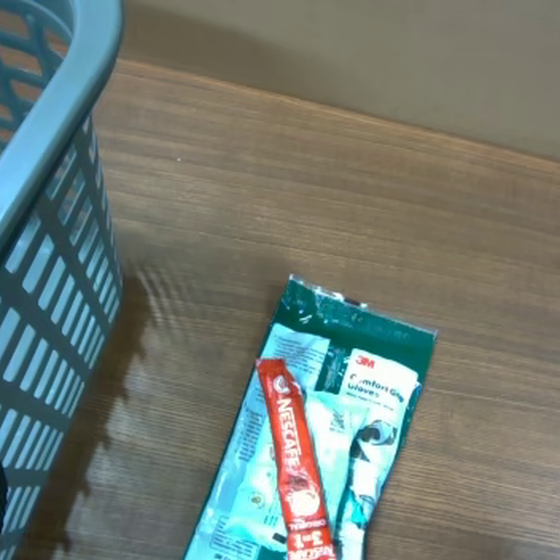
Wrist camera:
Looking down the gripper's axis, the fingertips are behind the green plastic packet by twelve inches.
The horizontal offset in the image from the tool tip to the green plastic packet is two inches to the right.
